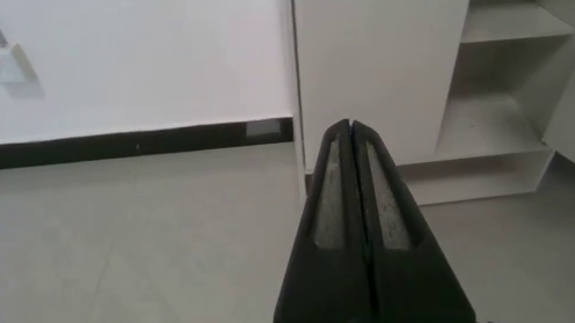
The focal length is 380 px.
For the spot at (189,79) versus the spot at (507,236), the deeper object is the spot at (189,79).
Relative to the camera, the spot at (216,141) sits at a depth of 77.3 centimetres.
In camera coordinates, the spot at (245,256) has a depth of 60.8 centimetres.
